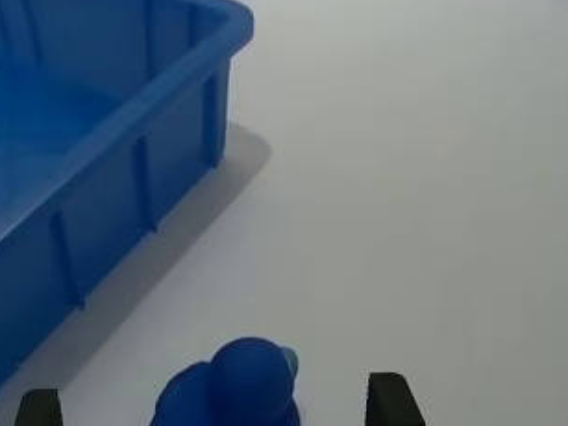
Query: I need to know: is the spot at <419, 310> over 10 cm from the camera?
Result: yes
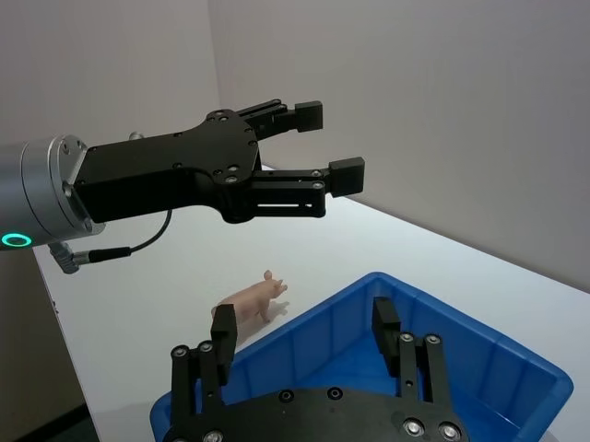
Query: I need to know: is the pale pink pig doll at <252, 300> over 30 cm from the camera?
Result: yes
